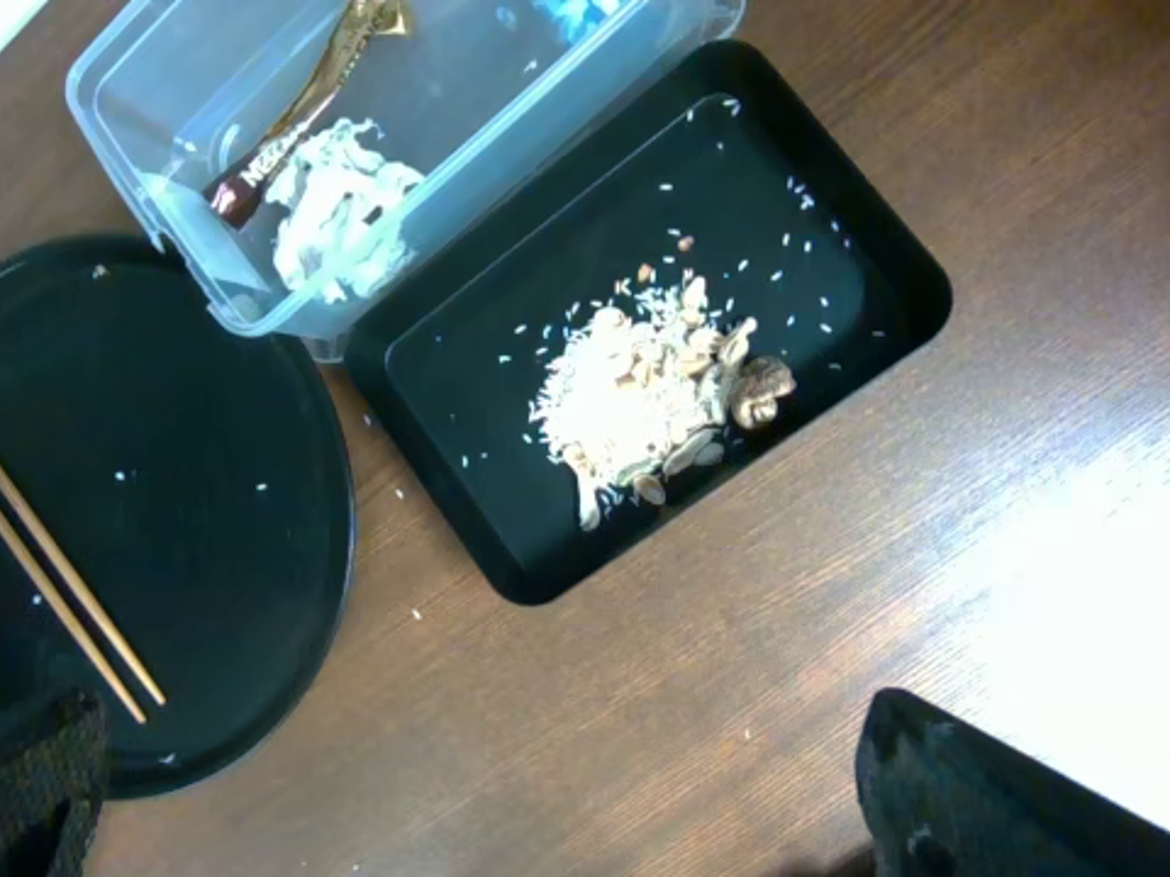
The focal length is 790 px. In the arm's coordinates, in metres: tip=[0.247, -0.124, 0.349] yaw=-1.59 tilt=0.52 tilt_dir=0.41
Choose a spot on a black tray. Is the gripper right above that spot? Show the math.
Black tray: at (693, 166)
Going straight down, the gripper lands at: (630, 527)
Offset right in the image ≈ 0.036 m
Offset up in the image ≈ 0.200 m
Image right, in the arm's axes = (cos(yaw), sin(yaw)) = (cos(-1.59), sin(-1.59)) = (-0.019, -1.000)
Image up, in the arm's axes = (-sin(yaw), cos(yaw)) = (1.000, -0.019)
Move = offset right · image right + offset up · image up = 0.036 · (-0.019, -1.000) + 0.200 · (1.000, -0.019) = (0.199, -0.040) m
New position = tip + move = (0.247, -0.124) + (0.199, -0.040) = (0.446, -0.164) m
Distance to move = √(0.199² + (-0.040)²) = 0.203 m
Lined up (within 0.02 m)? 0.203 ≥ 0.02, so no
